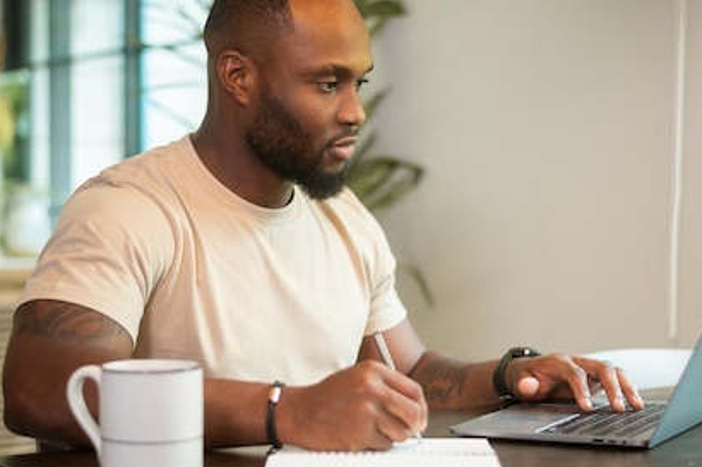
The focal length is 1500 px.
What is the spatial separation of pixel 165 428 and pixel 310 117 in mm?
774

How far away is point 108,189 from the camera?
1943 mm

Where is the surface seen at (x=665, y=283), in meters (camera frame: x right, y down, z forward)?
(0.72, 0.11, 3.41)

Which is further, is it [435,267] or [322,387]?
[435,267]

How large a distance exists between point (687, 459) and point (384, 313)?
83 centimetres

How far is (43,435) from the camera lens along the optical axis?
5.51 ft

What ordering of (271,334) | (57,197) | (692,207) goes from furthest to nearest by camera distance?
(57,197) > (692,207) > (271,334)

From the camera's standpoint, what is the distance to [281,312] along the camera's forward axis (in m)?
2.08

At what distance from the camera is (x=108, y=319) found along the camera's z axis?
177cm

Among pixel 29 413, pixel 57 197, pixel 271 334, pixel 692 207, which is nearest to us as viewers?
pixel 29 413

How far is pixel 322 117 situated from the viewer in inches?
82.4

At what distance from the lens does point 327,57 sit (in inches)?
82.0

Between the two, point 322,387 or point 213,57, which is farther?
point 213,57

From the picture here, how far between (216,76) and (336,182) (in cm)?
23

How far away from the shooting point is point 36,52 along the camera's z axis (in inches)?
155

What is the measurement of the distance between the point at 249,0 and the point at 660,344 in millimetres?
1648

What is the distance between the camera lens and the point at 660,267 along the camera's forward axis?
3421 millimetres

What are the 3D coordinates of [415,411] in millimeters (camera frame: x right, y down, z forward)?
(65, 180, 1511)

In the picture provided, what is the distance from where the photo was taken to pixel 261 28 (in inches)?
83.4

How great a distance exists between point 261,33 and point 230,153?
17 centimetres

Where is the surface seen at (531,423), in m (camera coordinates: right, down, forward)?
(0.21, 0.23, 1.78)

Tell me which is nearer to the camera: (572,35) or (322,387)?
(322,387)

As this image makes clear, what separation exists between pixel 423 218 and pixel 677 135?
1.02 m
